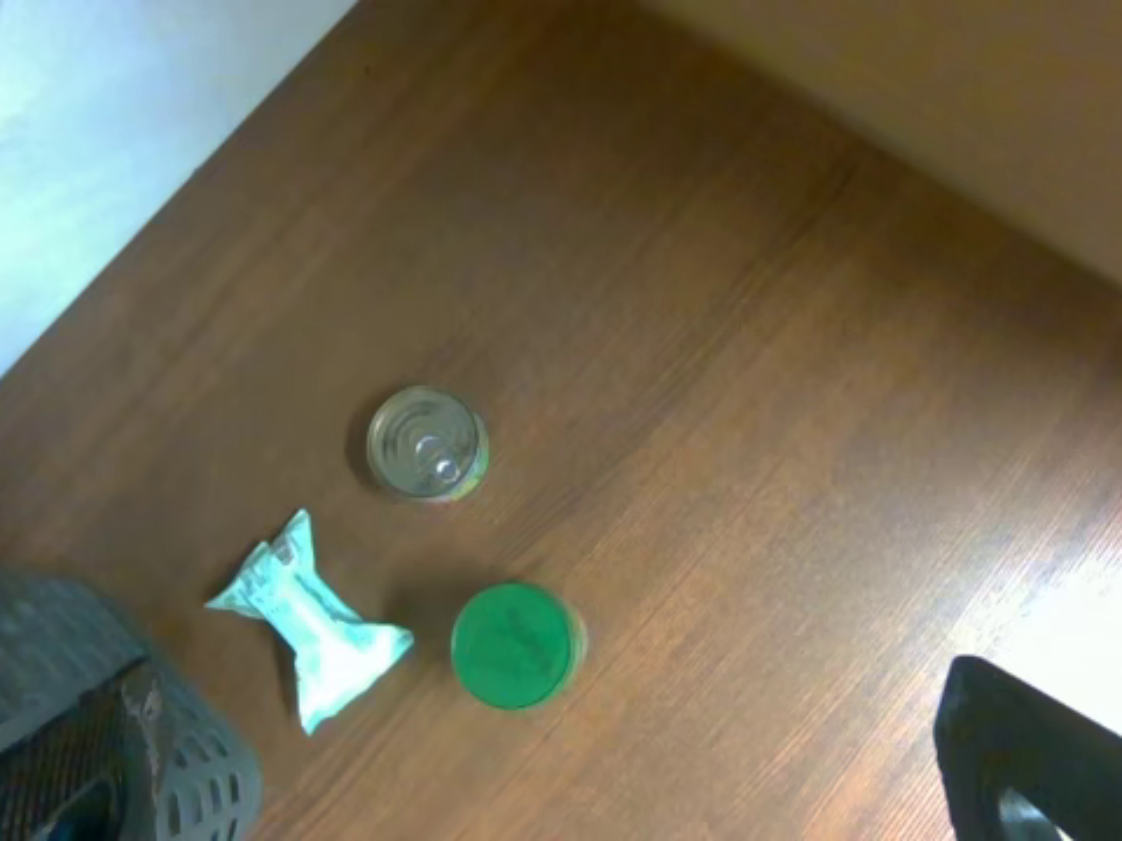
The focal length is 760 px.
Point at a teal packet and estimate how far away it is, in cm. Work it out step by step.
Location: (347, 650)
Endpoints: (249, 556), (363, 689)
Apparent size = √((363 - 249)² + (689 - 556)²) = 175 px
Actual size ≈ 11.5 cm
Depth = focal length · actual size / apparent size = 760 · 11.5 / 175 = 49.9 cm
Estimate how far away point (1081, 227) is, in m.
0.475
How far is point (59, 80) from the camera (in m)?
0.482
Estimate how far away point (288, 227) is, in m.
0.583
